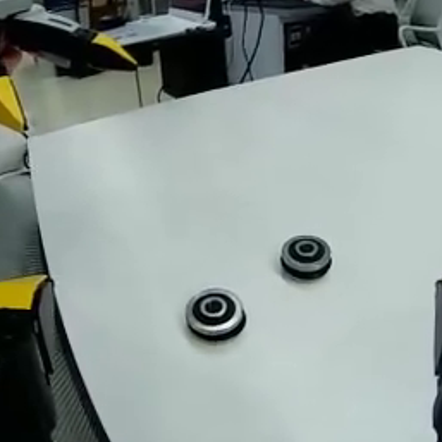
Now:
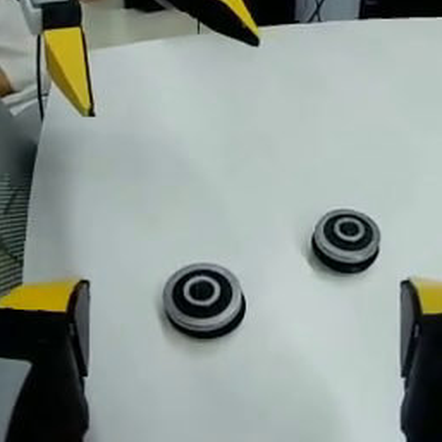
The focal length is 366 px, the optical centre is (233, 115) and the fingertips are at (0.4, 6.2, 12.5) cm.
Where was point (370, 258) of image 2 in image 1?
[326, 266]
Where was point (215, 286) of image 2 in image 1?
[223, 302]
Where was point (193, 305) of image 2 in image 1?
[208, 317]
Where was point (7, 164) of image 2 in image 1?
[13, 235]
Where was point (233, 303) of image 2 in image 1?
[236, 312]
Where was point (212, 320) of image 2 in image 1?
[223, 326]
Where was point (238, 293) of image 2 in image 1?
[239, 305]
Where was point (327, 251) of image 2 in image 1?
[293, 266]
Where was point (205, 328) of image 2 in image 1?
[219, 332]
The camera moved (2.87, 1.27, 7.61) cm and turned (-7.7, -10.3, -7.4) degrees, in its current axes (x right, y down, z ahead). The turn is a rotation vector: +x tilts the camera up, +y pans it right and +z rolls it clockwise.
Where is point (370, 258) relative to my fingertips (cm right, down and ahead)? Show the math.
In image 1: (326, 266)
Lens distortion: too large to triangulate
Depth by eye ~ 19.4 cm
Right of the camera ~ 8.1 cm
Down from the camera ~ 8.5 cm
Offset = (right, down, depth) - fingertips = (8.1, 8.5, 19.4) - (0.4, 6.2, 12.5) = (7.7, 2.3, 6.9) cm
Between the fingers? no
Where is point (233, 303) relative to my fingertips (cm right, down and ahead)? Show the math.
In image 1: (236, 312)
Lens distortion: too large to triangulate
Depth by eye ~ 16.6 cm
Right of the camera ~ 0.0 cm
Down from the camera ~ 9.4 cm
Offset = (right, down, depth) - fingertips = (0.0, 9.4, 16.6) - (0.4, 6.2, 12.5) = (-0.4, 3.2, 4.1) cm
Between the fingers? no
